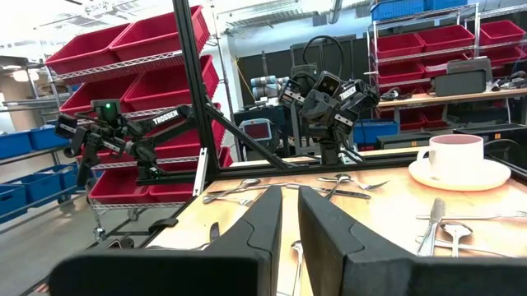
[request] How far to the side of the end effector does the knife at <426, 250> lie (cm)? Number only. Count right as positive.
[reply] 22
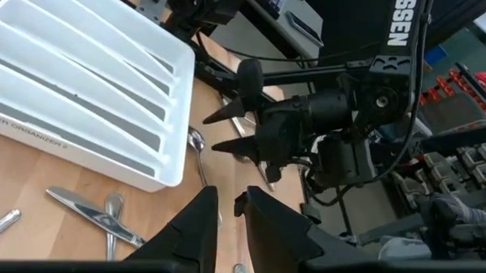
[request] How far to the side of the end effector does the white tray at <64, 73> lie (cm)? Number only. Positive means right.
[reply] -19
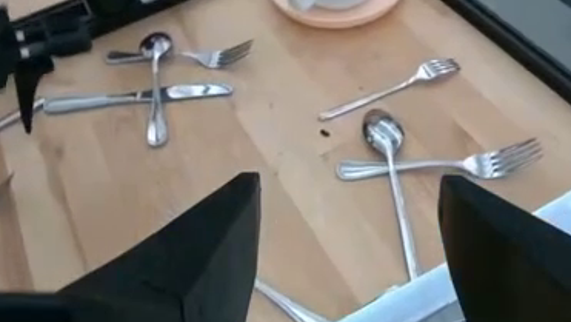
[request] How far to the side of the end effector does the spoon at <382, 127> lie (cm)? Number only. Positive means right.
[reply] 7
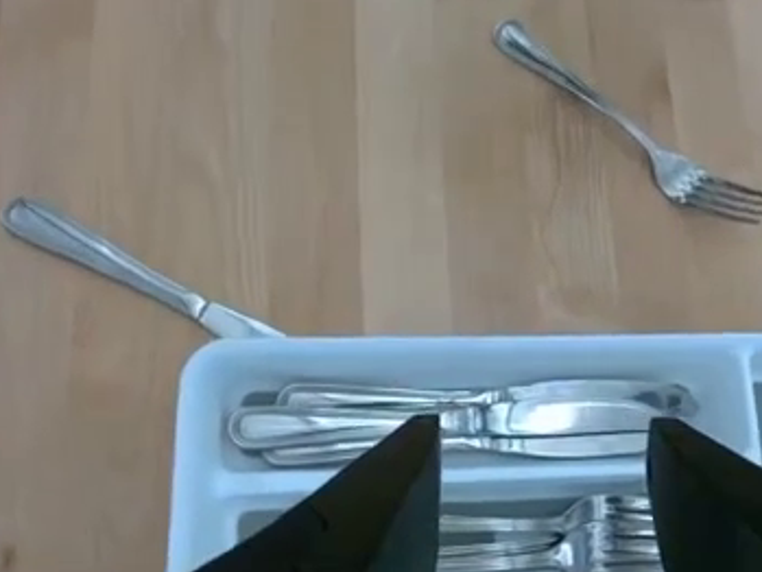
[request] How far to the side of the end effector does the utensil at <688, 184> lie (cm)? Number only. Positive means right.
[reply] 11
